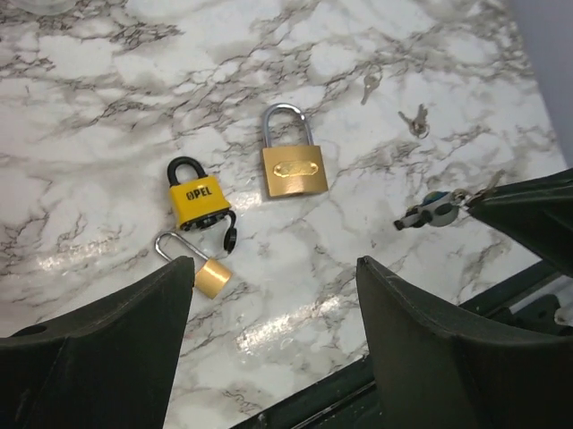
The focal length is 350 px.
Q: If the small brass padlock at pixel (202, 269) tows the large brass padlock at pixel (294, 172) behind it, which way is the pair heading in the image, left or right?
A: Left.
Q: If I put my fingers on the left side of the yellow padlock at pixel (197, 200), from the camera's view, are they between the yellow padlock at pixel (197, 200) and the large brass padlock at pixel (294, 172)?
A: No.
Q: Hand placement for shoving the small brass padlock at pixel (202, 269) toward the gripper: right or left side of it, from the camera's view?
A: Left.
Q: With the camera held level facing south, which way from centre lies the yellow padlock at pixel (197, 200), east or west?
A: East.
